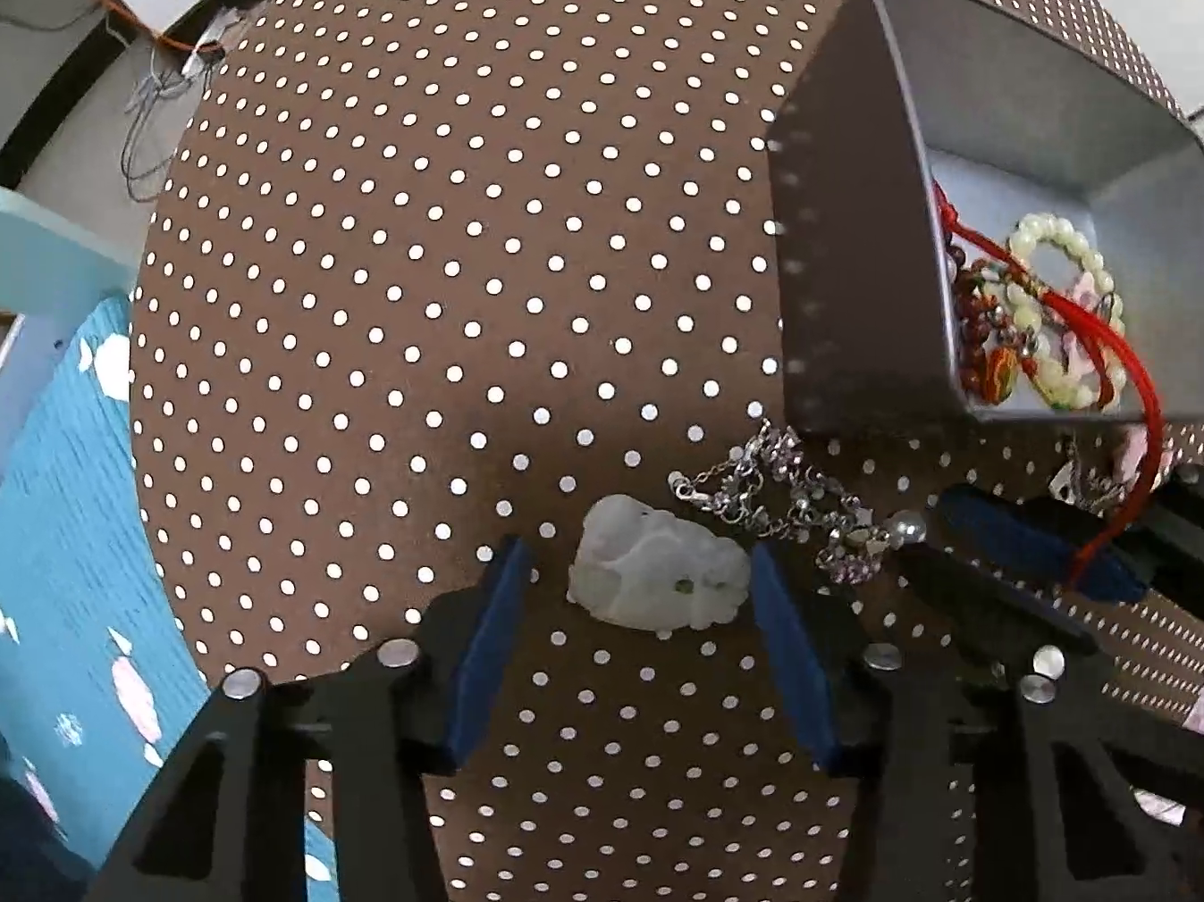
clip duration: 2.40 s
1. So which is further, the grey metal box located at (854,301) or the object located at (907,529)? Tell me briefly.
Probably the object located at (907,529).
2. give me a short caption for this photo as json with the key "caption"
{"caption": "a gripper reaching for a pale carved piece beside a box of jewelry"}
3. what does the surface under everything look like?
it's a brown surface covered in small white polka dots.
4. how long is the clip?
2.40 s
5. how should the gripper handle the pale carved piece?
grip it gently by its sides
